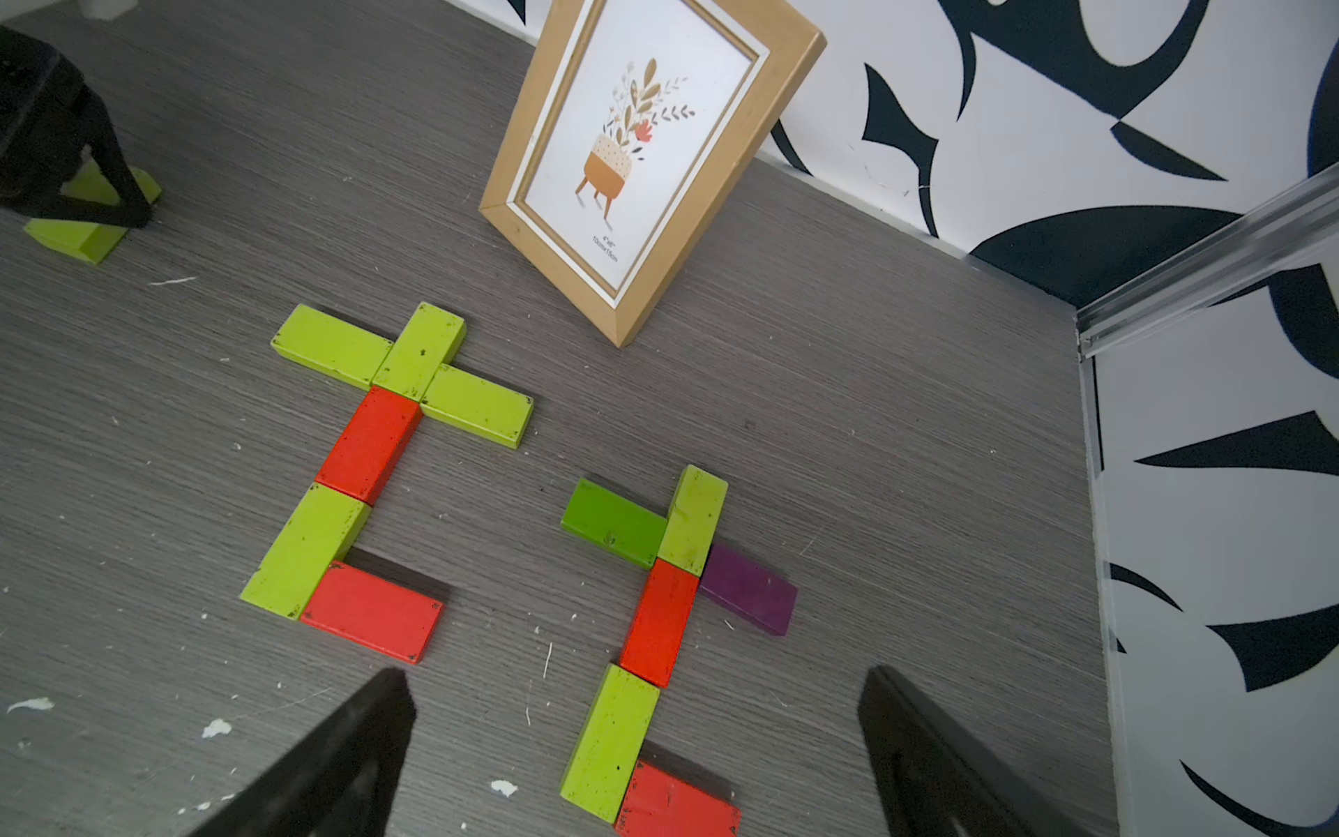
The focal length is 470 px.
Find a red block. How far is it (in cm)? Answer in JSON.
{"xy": [360, 608], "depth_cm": 23.6}
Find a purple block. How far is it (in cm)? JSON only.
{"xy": [746, 588], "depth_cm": 28.2}
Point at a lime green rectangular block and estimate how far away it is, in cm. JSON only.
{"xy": [425, 347], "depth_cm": 28.9}
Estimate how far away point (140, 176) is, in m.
0.31
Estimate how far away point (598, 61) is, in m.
0.27
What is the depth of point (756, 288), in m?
0.39
